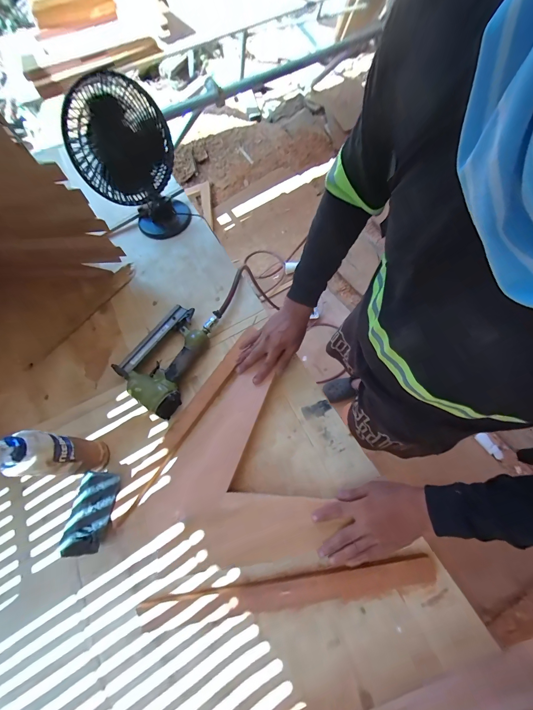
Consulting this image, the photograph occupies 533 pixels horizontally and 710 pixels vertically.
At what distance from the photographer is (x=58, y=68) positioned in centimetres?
95.6

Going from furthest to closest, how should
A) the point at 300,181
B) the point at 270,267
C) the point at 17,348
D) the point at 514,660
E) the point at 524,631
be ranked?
the point at 300,181, the point at 270,267, the point at 524,631, the point at 17,348, the point at 514,660

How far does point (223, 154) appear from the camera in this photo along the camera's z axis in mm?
2214

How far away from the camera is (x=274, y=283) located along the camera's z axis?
5.793 ft

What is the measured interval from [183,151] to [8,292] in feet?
5.887

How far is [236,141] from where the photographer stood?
2229 millimetres

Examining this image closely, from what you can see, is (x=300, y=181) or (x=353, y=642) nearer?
(x=353, y=642)

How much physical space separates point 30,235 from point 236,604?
31.23 inches

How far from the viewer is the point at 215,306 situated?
659mm

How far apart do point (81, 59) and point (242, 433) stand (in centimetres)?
150.2

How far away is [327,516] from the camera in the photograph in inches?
17.78

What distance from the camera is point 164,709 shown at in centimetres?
40.4

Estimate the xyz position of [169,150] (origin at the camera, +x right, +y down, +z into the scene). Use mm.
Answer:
(-204, -430, 579)

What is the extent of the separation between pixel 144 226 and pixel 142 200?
0.133 m

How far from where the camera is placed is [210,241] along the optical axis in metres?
0.749

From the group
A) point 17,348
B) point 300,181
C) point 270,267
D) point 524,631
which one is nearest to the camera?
point 17,348

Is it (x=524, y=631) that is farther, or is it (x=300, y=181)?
(x=300, y=181)

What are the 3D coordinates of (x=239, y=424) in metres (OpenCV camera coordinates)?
(-0.049, 0.129, 0.509)

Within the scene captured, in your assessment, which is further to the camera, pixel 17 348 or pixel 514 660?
pixel 17 348

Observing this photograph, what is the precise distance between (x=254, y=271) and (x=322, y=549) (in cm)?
160.9

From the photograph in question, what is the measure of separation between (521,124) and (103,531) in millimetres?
673

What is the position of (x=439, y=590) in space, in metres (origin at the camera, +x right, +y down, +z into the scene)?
(0.271, 0.370, 0.432)

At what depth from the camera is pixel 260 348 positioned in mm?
560
